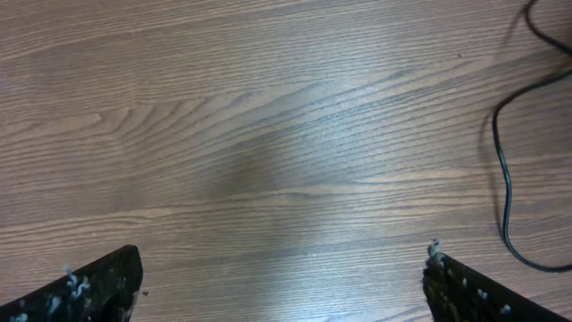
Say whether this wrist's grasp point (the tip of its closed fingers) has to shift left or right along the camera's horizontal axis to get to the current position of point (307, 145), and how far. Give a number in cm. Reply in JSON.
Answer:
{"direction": "right", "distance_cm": 2.4}

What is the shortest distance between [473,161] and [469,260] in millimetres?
119

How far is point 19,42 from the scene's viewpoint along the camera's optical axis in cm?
34.9

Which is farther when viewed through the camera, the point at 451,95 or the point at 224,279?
the point at 224,279

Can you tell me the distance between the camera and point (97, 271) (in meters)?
0.074

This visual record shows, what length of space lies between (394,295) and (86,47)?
47.9 centimetres

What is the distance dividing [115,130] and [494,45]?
0.457 m

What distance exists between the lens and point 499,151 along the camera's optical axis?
0.334 meters

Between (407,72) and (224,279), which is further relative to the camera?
(224,279)

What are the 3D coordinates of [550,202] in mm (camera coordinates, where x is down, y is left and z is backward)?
(49, -309, -338)

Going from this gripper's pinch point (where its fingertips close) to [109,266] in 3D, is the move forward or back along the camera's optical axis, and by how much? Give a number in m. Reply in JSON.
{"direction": "back", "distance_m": 0.017}

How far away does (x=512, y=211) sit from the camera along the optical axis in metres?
0.340

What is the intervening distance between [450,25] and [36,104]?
50.3 centimetres

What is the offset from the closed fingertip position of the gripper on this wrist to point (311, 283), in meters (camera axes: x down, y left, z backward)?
(0.115, -0.030, -0.259)

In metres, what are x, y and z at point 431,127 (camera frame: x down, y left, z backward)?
(-0.039, -0.168, -0.338)

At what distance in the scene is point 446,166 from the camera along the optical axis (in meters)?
0.340

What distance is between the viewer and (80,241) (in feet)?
1.183

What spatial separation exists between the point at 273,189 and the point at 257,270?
10.3cm

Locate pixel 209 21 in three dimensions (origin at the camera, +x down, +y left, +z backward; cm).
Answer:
(-16.5, 9.2, -34.0)

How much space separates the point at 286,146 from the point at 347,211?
10.6 centimetres

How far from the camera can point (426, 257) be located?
348 millimetres

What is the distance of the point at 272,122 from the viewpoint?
0.344 m

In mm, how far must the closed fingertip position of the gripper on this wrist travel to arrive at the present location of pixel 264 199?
257

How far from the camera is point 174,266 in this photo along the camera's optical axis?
0.359 m
